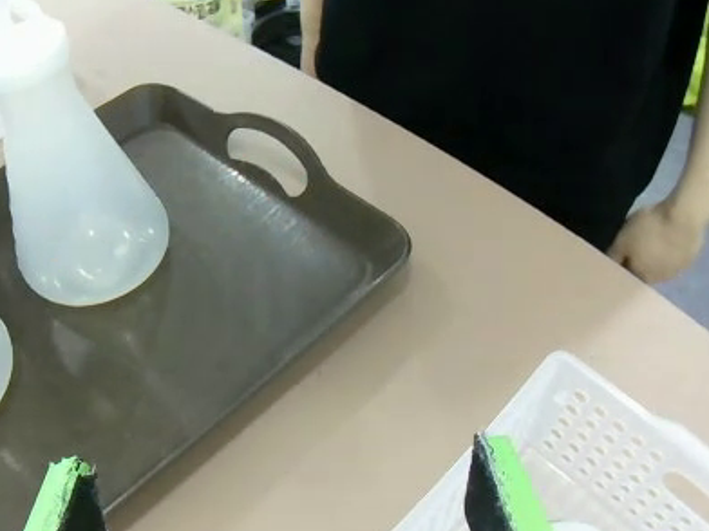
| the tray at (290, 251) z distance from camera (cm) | 43.4 |
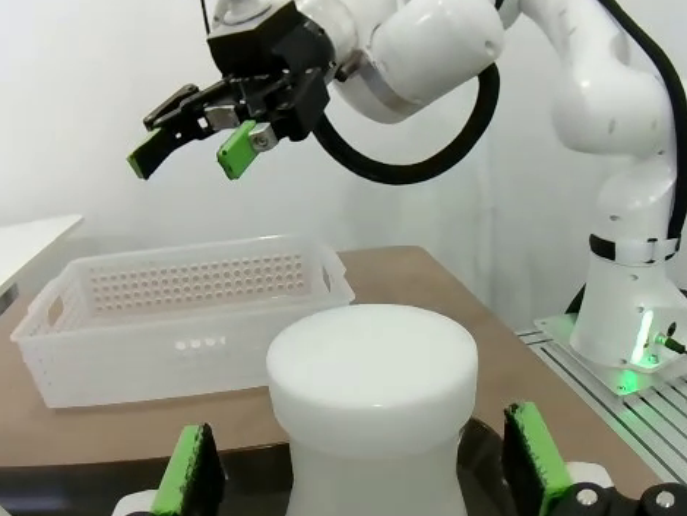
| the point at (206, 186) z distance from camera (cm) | 132.5 |
